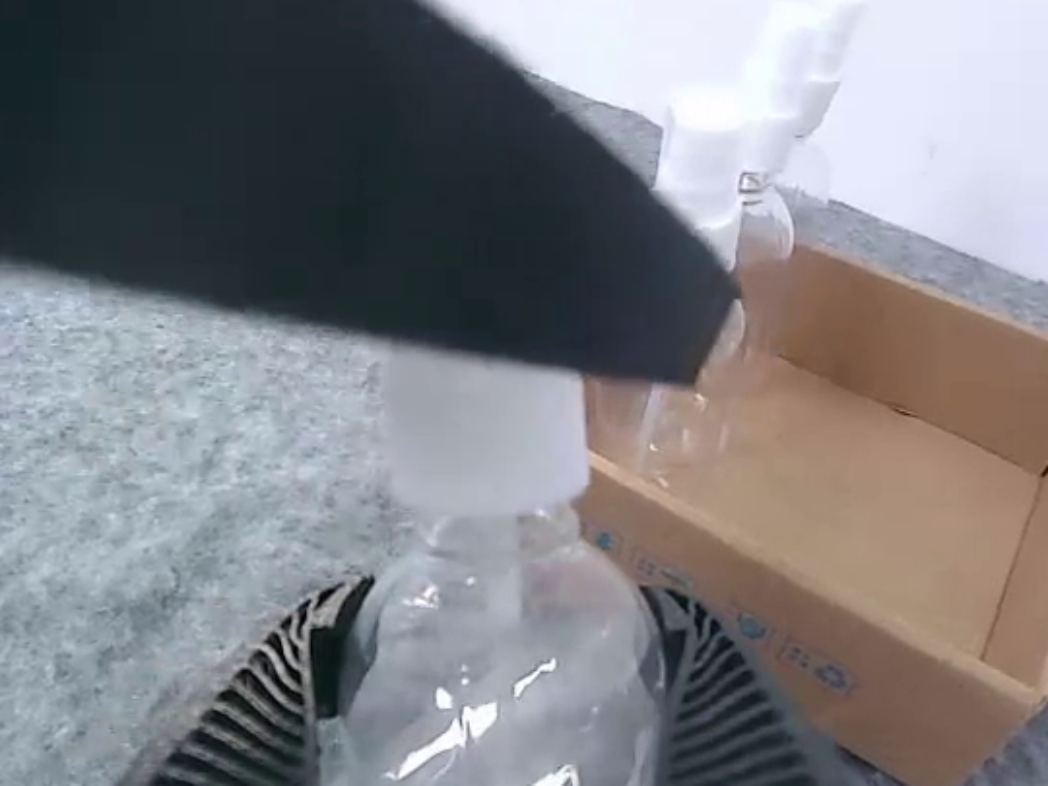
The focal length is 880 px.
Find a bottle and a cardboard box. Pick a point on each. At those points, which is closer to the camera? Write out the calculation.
Bottle: at (491, 748), depth ≈ 10.6 cm
Cardboard box: at (887, 530), depth ≈ 29.1 cm
Comparison: 10.6 < 29.1
Closer to the camera: bottle
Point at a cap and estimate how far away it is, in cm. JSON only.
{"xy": [482, 433], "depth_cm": 10.1}
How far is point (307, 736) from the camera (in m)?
0.100
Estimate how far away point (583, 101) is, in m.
0.527
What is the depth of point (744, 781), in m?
0.089
